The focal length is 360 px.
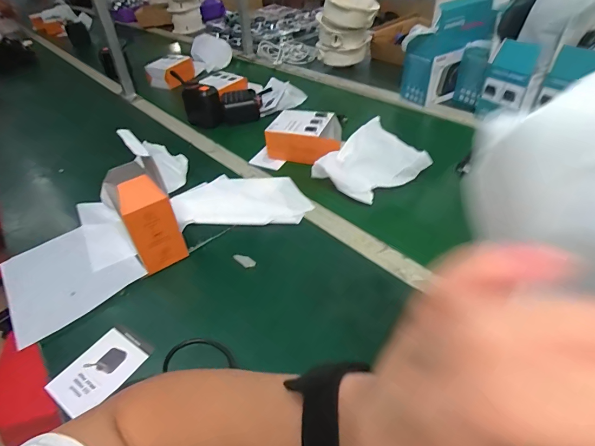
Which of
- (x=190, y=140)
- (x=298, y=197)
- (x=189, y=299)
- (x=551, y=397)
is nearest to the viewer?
(x=551, y=397)

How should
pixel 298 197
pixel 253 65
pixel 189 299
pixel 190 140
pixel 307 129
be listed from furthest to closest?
pixel 253 65 → pixel 190 140 → pixel 307 129 → pixel 298 197 → pixel 189 299

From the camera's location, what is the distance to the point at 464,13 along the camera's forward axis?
769 millimetres

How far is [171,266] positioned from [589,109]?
1.580ft

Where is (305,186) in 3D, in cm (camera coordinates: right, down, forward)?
(1.2, -6.8, 66.3)

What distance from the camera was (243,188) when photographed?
631 millimetres

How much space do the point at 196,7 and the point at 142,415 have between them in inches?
71.58

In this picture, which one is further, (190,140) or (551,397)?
(190,140)

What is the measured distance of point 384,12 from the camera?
2079 mm

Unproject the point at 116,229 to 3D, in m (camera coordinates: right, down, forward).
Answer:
(-0.297, 0.011, 0.558)

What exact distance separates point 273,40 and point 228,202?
95.5 centimetres

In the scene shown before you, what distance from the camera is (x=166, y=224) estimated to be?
46.1 centimetres

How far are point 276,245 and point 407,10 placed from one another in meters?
2.012

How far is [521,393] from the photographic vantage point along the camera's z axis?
0.076m

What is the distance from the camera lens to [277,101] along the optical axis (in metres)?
0.899

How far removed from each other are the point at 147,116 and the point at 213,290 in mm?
689

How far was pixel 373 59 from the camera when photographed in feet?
3.677

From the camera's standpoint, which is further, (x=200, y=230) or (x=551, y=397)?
(x=200, y=230)

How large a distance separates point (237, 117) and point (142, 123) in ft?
1.066

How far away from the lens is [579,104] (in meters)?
0.127

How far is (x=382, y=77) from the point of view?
1.160m

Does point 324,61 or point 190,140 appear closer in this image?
point 190,140

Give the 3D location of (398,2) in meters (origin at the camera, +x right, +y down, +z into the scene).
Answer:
(0.551, -1.217, 2.030)
